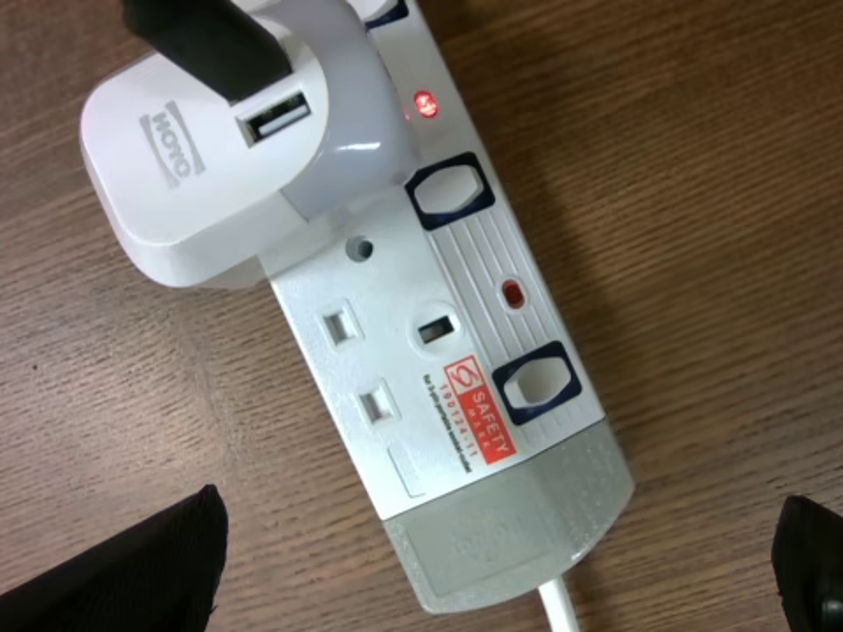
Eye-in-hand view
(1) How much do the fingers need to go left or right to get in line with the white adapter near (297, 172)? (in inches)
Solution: left by 1.6 in
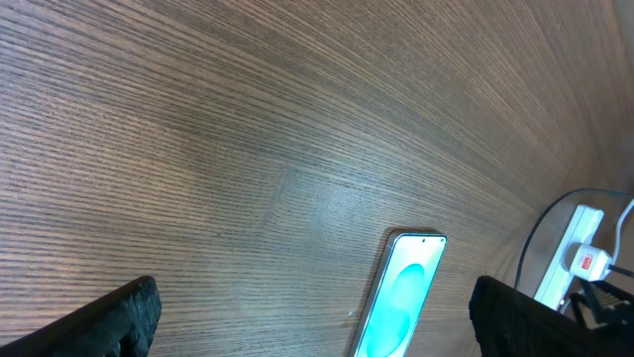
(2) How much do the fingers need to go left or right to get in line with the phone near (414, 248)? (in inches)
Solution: right by 3.0 in
